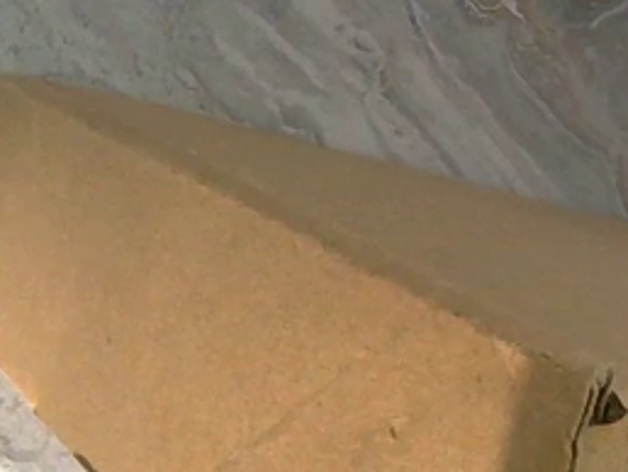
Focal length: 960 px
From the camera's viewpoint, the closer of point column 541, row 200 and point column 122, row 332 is point column 122, row 332.
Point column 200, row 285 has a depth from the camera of 13.4 cm.
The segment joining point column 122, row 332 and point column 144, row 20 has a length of 9.4 cm.
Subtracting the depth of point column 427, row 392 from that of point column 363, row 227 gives 3.0 cm.
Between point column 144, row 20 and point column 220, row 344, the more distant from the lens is point column 144, row 20.
